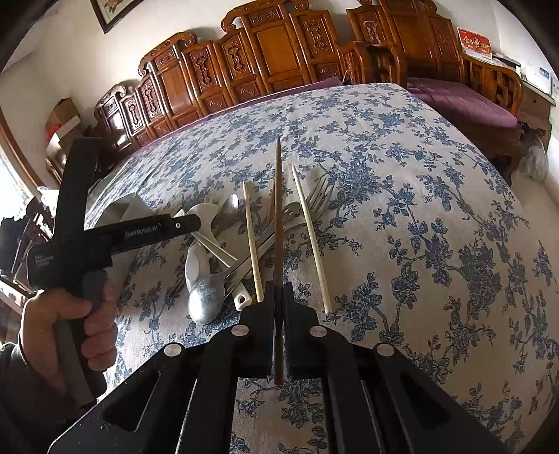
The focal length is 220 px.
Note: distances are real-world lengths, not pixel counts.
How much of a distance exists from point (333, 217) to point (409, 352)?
0.479 feet

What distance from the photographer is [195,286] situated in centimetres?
19.5

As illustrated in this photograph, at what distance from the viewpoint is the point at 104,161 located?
1437mm

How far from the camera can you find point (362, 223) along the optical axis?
198 millimetres

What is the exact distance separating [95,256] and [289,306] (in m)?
0.129

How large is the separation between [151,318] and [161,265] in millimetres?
73

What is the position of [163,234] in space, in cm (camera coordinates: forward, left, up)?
(15.0, 8.9, 0.1)

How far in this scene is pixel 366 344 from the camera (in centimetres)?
13.2

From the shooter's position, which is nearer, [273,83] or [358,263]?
[358,263]

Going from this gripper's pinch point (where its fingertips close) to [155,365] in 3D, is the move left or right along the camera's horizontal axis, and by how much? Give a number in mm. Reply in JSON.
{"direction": "left", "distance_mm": 43}

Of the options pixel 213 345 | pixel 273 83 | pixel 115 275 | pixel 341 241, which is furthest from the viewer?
pixel 273 83

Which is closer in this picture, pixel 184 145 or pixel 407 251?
pixel 407 251

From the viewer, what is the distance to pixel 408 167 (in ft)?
0.744

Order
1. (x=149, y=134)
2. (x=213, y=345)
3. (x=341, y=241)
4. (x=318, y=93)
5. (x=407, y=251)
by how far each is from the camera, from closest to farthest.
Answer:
(x=213, y=345), (x=407, y=251), (x=341, y=241), (x=318, y=93), (x=149, y=134)

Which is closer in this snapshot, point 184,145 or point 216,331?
point 216,331

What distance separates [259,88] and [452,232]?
49.61 inches

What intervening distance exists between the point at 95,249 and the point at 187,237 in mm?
164

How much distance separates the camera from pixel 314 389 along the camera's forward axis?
4.83 inches

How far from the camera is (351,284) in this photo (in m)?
0.165

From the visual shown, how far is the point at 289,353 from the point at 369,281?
11.6 centimetres

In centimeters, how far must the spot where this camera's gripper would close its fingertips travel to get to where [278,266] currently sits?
1.8

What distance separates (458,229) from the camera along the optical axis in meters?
0.156

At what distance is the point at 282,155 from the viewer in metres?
0.318

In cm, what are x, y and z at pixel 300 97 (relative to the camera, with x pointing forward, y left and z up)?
(50.6, -6.1, 38.4)

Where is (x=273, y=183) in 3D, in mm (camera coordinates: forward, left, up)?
(278, 6, 68)

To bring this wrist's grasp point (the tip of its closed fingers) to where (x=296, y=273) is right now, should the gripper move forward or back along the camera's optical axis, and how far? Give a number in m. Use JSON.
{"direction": "forward", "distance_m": 0.057}

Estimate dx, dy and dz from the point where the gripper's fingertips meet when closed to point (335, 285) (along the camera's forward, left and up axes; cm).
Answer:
(4.0, -4.6, -0.4)
